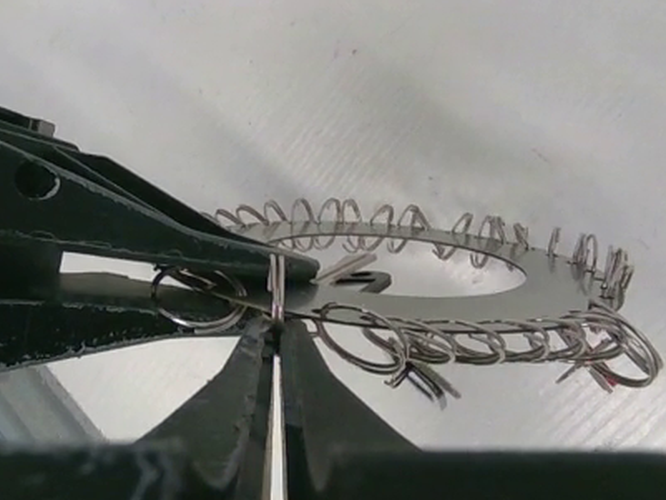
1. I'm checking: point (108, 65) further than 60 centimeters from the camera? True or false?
False.
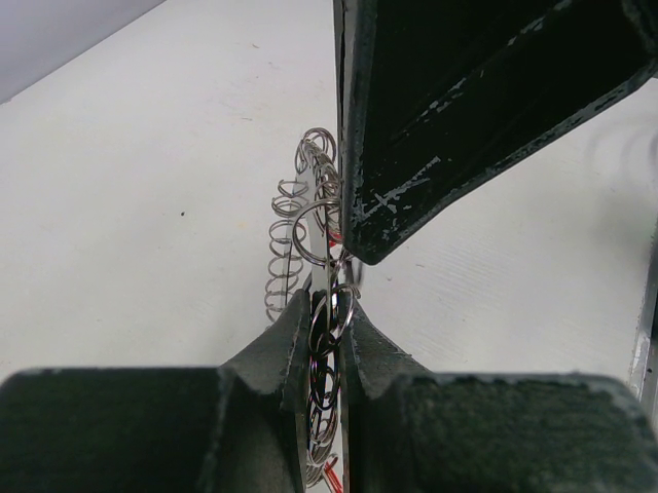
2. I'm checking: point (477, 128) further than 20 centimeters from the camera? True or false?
False.
